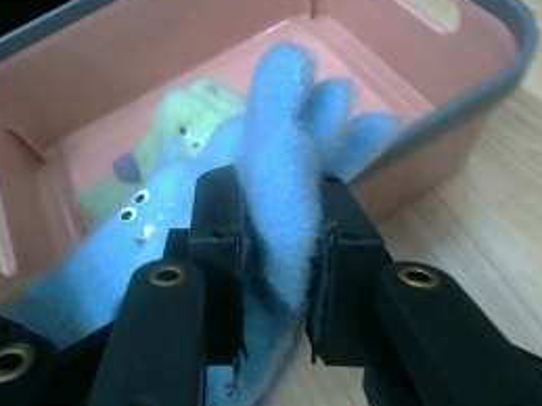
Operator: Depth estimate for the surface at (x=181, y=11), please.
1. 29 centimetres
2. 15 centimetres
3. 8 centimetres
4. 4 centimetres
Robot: 1
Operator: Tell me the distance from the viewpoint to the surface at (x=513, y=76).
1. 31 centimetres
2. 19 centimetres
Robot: 2
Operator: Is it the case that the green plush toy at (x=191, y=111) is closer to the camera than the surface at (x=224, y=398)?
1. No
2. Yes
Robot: 1
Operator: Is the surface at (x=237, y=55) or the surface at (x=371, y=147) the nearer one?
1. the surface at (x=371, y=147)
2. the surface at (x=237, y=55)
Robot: 1
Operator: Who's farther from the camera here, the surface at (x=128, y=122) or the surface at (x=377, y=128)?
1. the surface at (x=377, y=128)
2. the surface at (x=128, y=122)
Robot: 2
